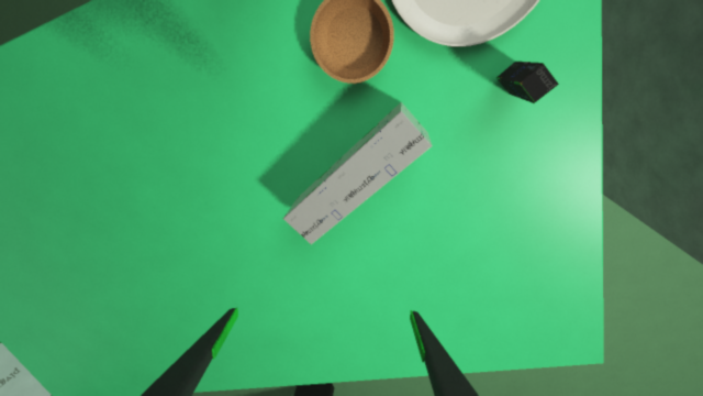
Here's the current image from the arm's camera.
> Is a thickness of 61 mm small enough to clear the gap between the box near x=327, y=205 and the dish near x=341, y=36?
No
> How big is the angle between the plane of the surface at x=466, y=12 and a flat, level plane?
0 degrees
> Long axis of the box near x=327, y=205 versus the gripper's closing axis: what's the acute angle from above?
46 degrees
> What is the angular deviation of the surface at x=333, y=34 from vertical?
88 degrees
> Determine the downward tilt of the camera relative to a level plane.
64 degrees
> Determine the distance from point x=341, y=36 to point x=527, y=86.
186 mm
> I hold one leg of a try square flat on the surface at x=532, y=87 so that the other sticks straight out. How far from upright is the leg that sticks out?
1 degree
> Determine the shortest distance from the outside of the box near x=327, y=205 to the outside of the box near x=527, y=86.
86 mm
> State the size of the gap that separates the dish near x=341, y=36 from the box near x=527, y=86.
110 mm
